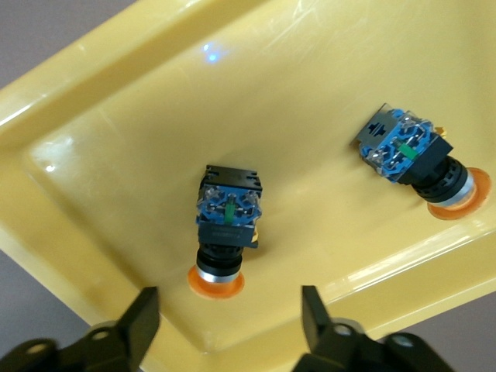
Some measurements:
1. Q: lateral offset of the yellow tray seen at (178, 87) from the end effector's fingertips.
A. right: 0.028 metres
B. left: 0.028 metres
B
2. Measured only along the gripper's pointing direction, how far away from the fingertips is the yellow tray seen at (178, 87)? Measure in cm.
1.5 centimetres.
